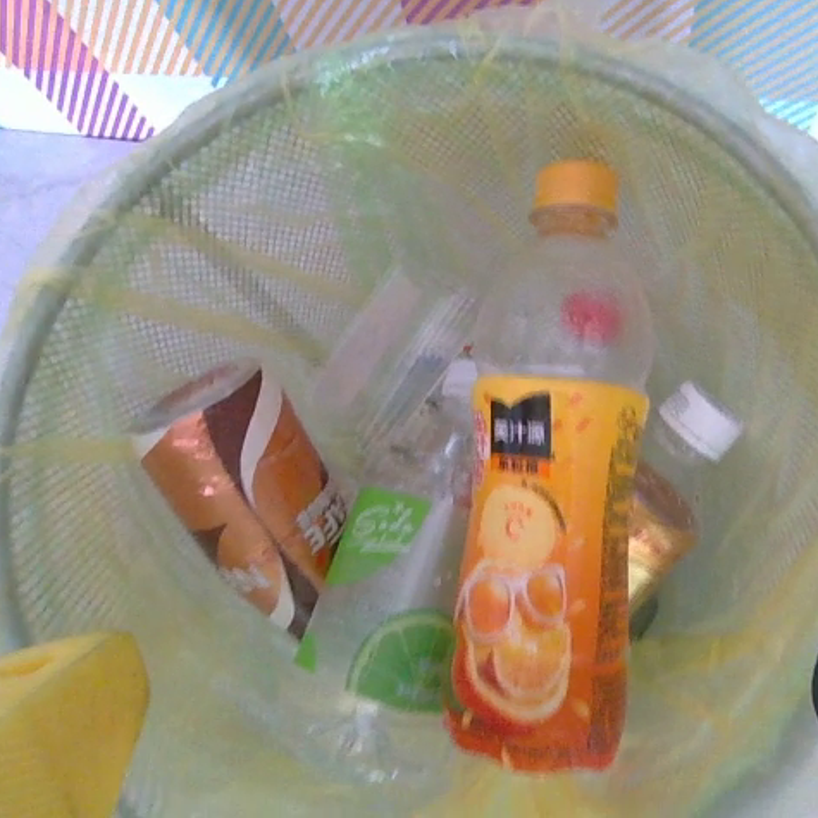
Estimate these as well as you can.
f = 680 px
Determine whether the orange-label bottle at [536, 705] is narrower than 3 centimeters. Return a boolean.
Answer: False
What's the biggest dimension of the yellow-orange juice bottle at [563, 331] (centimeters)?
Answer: 20.3 centimeters
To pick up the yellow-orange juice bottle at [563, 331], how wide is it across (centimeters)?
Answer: 5.3 centimeters
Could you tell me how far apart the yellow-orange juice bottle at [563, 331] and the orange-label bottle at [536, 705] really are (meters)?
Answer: 0.118 meters
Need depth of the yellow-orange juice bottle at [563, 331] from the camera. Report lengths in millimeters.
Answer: 223 millimeters
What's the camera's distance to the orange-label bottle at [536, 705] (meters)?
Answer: 0.208 meters
